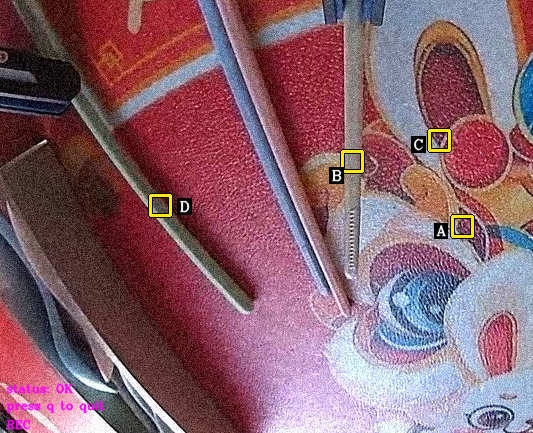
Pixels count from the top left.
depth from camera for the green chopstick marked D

Around 20.9 cm.

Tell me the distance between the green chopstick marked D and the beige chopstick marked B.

Around 10.1 cm.

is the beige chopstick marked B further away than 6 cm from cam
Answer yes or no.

Yes.

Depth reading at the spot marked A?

Around 16.2 cm.

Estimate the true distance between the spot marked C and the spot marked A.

Around 3.7 cm.

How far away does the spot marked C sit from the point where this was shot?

Around 14.6 cm.

